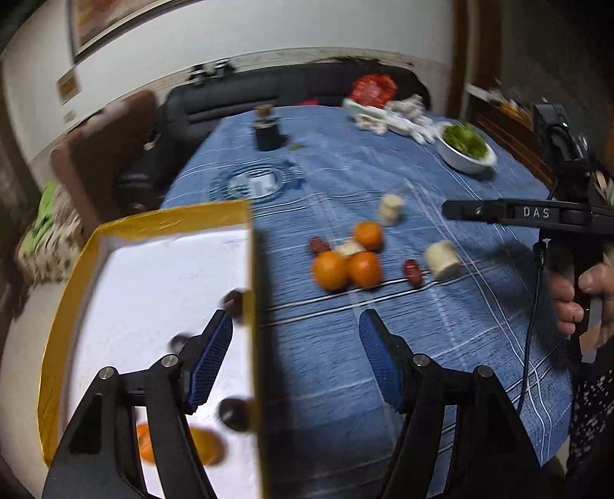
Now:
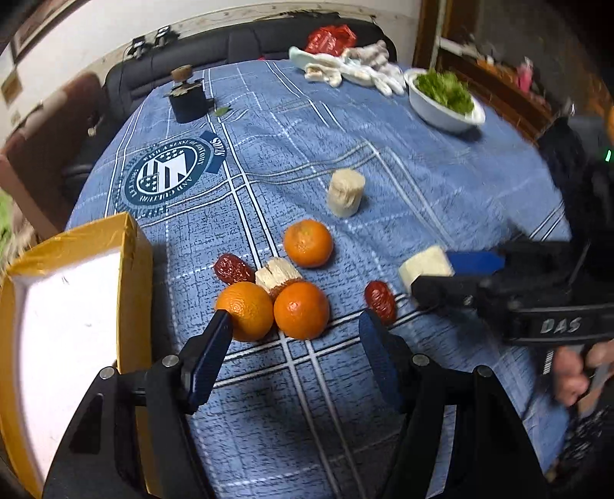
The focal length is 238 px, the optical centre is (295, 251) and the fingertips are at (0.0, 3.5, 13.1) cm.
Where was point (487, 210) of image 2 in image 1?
[488, 226]
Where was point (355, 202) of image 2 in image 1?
[396, 216]
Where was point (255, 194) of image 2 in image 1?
[329, 206]
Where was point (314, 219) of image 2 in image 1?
[371, 222]
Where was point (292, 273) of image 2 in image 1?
[360, 248]
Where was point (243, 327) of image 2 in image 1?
[331, 272]
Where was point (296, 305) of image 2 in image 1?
[364, 263]
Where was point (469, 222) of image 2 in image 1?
[473, 235]
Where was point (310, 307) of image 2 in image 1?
[372, 264]
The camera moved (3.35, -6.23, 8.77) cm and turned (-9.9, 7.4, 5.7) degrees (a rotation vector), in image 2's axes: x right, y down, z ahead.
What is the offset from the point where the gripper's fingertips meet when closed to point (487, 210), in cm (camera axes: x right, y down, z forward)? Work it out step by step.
Match in image 1: (488, 226)
Lens distortion: too large to triangulate
Depth ≈ 17.4 cm
Right of the camera ≈ 19.0 cm
Down from the camera ≈ -4.1 cm
From the fingertips = (right, down, depth) - fingertips = (19.0, -4.1, 17.4) - (0.0, 3.5, 13.1) = (19.0, -7.6, 4.3) cm
Between the fingers? no
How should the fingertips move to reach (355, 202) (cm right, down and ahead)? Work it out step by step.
Match in image 1: (396, 216)
Lens distortion: too large to triangulate
Depth ≈ 18.6 cm
Right of the camera ≈ 4.8 cm
Down from the camera ≈ -4.0 cm
From the fingertips = (right, down, depth) - fingertips = (4.8, -4.0, 18.6) - (0.0, 3.5, 13.1) = (4.8, -7.5, 5.5) cm
Between the fingers? no
